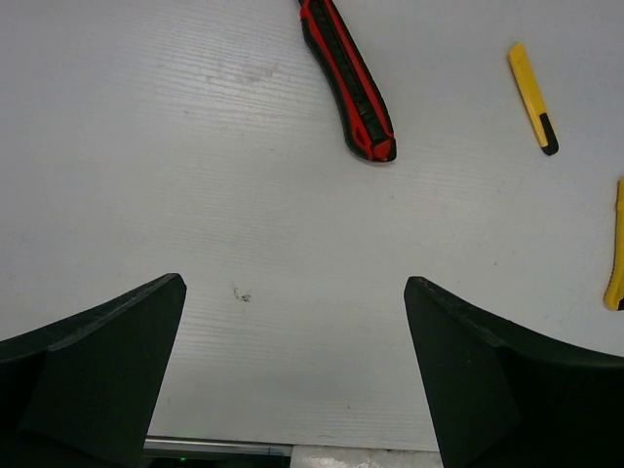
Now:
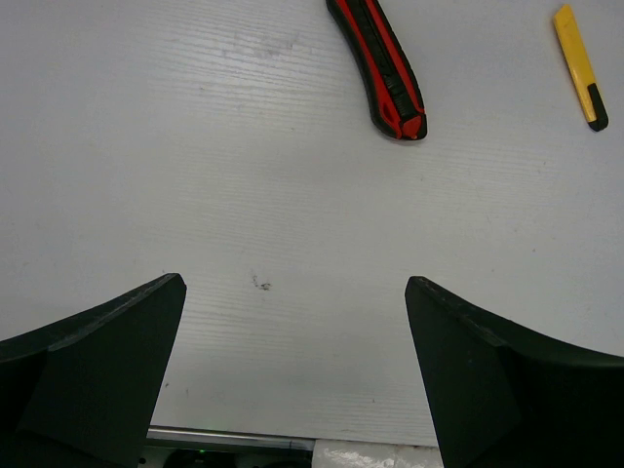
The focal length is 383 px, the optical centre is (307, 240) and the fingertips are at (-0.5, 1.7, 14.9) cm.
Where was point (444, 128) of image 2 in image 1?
[411, 151]
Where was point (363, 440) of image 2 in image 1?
[338, 445]
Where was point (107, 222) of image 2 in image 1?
[93, 236]
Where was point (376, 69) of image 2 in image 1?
[349, 97]
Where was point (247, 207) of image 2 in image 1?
[228, 222]
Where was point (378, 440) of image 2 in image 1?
[353, 444]
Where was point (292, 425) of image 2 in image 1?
[270, 432]
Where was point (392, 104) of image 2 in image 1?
[364, 128]
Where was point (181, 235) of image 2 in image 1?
[165, 249]
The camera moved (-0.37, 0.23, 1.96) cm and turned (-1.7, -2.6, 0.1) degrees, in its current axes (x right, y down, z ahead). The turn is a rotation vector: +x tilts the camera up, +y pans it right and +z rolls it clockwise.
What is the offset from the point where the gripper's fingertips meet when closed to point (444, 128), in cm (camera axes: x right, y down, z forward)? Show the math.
Match in image 1: (411, 151)
Lens distortion: small
Corrected for the turn = (411, 151) rotated by (1.7, 2.6, -0.1) degrees = (431, 137)
Disparity in x = 431 - 444 = -13 px
Pixels from centre = 431 - 307 = 124 px
Depth = (focal length · move right - pixels from centre · move ahead) / disparity = (383 · (-0.37) - 124 · 1.96) / (-13) = (-141.71 - 243.04) / (-13) = -384.75 / (-13) = 29.6 cm
Right of the camera = (x - centre x) · depth / focal length = (444 - 307) · 29.6 / 383 = 10.6 cm
Down from the camera = (y - centre y) · depth / focal length = (128 - 240) · 29.6 / 383 = -8.7 cm
Offset = (right, down, depth) - fingertips = (10.6, -8.7, 29.6) - (-0.5, 1.7, 14.9) = (11.1, -10.4, 14.7) cm
Would closing now pinch that exact spot? no
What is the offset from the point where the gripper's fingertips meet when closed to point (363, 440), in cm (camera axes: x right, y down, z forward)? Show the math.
Match in image 1: (338, 445)
Lens distortion: small
Corrected for the turn = (338, 445) rotated by (1.7, 2.6, -0.1) degrees = (355, 431)
Disparity in y = 431 - 440 = -9 px, too small to triangulate
Estimated depth ≈ 34.5 cm
Right of the camera ≈ 5.0 cm
Down from the camera ≈ 18.2 cm
Offset = (right, down, depth) - fingertips = (5.0, 18.2, 34.5) - (-0.5, 1.7, 14.9) = (5.5, 16.5, 19.6) cm
Would closing now pinch that exact spot? no
